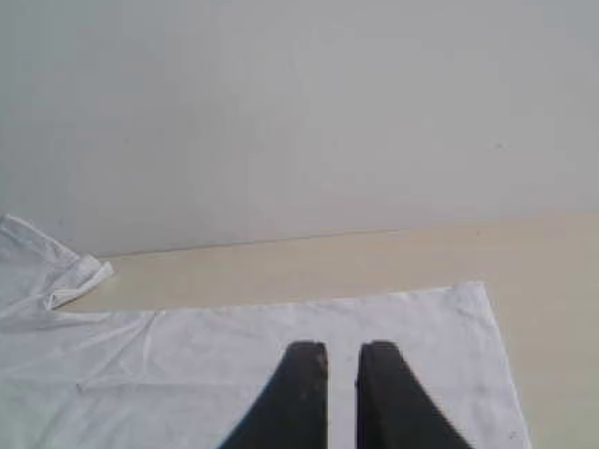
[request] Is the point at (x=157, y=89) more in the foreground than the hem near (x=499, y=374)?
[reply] Nope
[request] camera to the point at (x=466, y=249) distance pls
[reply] 62.0 centimeters
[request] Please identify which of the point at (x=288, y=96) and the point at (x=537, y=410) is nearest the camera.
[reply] The point at (x=537, y=410)
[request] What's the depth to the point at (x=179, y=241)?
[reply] 70.4 centimeters
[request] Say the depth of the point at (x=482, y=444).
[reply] 40.8 centimeters
